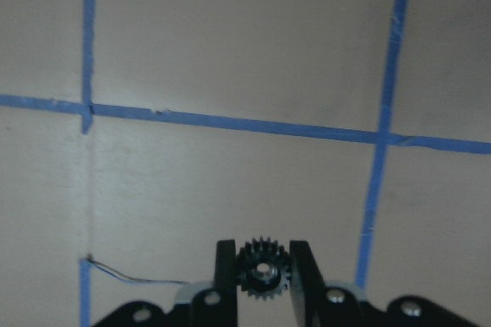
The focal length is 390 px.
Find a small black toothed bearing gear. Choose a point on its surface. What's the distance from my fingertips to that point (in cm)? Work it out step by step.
Where the fingertips would meet: at (262, 265), depth ≈ 16.0 cm
Small black toothed bearing gear: at (262, 259), depth ≈ 15.0 cm
Forward = object depth - fingertip depth = 15.0 - 16.0 = -1.0 cm
Right of the fingertips ≈ -0.1 cm
Down from the fingertips ≈ -0.6 cm
Distance = √(forward² + right² + down²) = √((-1.0)² + (-0.1)² + (-0.6)²) = 1.2 cm
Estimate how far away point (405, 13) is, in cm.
30.4
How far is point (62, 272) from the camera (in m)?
0.37
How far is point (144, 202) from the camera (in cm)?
34.8
